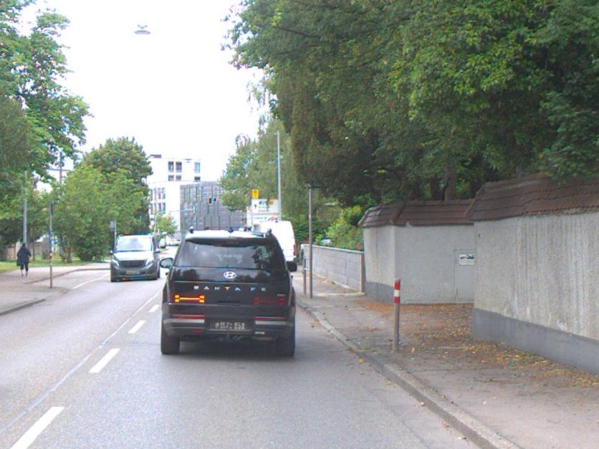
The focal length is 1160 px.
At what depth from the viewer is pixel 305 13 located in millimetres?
15599

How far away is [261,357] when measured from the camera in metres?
16.3

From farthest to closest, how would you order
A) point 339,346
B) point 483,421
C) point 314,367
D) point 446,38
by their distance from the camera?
point 339,346 → point 314,367 → point 446,38 → point 483,421

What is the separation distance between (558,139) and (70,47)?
164 feet

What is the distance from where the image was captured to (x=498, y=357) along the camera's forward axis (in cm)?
1460

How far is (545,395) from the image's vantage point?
36.0 feet

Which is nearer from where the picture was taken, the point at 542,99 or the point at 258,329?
the point at 542,99

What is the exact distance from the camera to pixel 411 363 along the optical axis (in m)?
14.2

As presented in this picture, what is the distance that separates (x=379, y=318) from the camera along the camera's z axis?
912 inches

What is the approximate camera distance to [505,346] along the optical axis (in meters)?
16.2

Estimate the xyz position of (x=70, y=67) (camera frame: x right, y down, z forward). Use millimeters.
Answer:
(-12106, -7926, 60926)

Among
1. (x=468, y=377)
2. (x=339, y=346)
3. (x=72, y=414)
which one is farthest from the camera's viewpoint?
(x=339, y=346)

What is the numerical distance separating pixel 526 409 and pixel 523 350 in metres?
5.18

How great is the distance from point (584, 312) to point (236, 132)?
67165 millimetres

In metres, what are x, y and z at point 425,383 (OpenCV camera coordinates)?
(1.35, 1.62, 12.40)

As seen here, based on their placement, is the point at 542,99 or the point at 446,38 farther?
the point at 542,99

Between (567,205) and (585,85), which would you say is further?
(567,205)

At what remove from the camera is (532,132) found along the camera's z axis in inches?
553

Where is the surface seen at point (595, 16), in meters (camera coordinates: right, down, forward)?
(2.78, -1.87, 11.06)

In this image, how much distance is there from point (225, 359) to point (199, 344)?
411mm

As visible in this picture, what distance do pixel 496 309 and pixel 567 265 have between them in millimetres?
3551

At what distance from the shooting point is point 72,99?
2324 inches

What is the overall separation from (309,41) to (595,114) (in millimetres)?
4988
